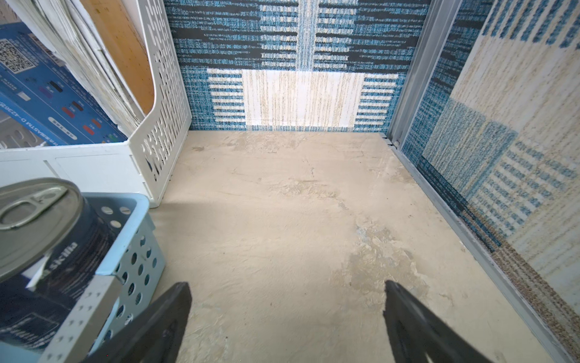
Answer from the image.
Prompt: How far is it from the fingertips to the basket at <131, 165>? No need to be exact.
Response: Something like 23 cm.

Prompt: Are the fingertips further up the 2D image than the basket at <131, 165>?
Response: No.

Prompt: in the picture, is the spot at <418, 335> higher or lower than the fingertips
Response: The spot at <418, 335> is lower in the picture.

